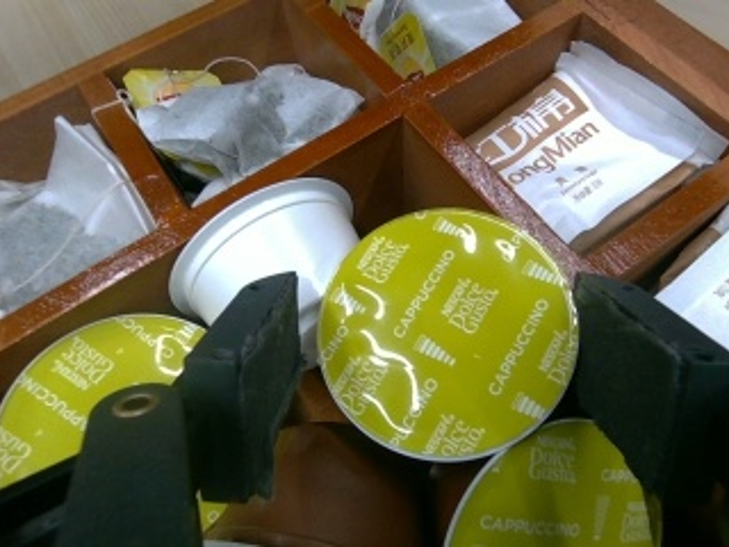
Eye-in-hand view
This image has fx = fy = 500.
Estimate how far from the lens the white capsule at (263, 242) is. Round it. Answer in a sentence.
The distance from the camera to the white capsule at (263, 242) is 11 cm.

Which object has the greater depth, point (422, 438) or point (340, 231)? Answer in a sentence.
Depth comparison of point (422, 438) and point (340, 231): the farther is point (340, 231).

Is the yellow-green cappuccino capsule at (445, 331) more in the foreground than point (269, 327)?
no

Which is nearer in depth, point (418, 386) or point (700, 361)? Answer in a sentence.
Looking at point (418, 386) and point (700, 361), what sits nearer the lens is point (700, 361).

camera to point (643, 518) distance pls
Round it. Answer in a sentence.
Measured from the camera, point (643, 518) is 10 cm away.

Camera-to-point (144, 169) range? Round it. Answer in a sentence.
The distance between the lens and point (144, 169) is 12 cm.

